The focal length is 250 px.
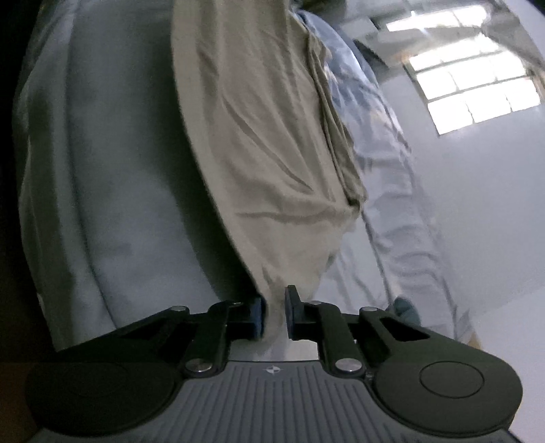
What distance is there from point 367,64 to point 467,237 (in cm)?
114.9

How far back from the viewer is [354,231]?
19.09 inches

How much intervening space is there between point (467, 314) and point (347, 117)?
1.170m

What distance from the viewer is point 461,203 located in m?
1.160

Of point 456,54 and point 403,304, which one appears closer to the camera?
point 403,304

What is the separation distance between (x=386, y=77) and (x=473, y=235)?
1064 millimetres

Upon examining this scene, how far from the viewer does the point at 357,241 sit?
481mm

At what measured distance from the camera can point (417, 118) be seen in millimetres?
1195

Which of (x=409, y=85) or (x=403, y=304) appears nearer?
(x=403, y=304)

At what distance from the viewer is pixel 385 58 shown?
1105 millimetres

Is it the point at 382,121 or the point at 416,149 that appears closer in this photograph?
the point at 382,121

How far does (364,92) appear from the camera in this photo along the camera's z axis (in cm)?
90.3

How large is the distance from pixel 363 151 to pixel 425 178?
66.5 centimetres

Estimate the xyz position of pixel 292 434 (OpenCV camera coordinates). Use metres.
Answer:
(0.004, 0.037, 0.035)

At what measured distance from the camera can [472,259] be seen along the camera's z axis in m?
1.162

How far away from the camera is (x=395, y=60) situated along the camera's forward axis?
110.3 cm

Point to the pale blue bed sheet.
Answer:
(119, 170)

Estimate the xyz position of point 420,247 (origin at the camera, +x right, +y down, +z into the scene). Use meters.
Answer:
(0.576, 0.069, 0.876)
